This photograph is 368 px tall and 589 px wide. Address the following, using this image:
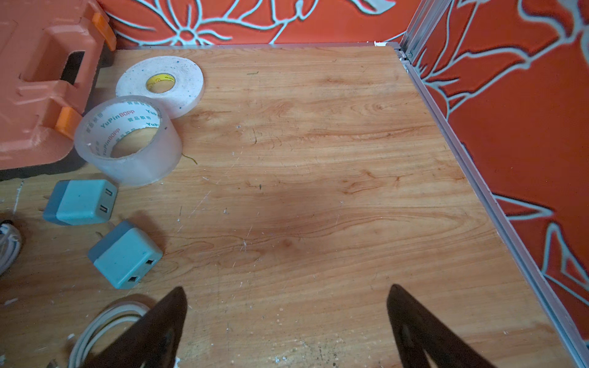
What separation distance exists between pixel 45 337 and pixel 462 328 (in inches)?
15.41

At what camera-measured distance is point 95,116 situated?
235 mm

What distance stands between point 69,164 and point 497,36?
600mm

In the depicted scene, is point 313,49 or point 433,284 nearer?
point 433,284

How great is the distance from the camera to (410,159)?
300 millimetres

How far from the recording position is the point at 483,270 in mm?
236

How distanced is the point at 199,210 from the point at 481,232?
348 mm

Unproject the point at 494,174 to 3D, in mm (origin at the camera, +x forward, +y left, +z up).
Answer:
(332, -333, 7)

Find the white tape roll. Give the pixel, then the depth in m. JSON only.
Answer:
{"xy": [188, 92], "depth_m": 0.310}

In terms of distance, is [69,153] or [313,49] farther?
[313,49]

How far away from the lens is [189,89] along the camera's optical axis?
1.026 ft

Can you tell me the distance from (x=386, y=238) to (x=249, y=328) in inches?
6.88

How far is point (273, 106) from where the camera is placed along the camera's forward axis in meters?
0.327

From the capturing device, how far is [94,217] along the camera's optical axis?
21.0 cm

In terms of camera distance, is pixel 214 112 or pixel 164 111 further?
pixel 214 112

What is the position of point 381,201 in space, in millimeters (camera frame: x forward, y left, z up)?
(266, -121, -27)

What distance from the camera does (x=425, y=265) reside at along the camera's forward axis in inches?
9.22

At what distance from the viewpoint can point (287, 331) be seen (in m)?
0.197

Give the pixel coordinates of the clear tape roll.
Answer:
[127, 143]
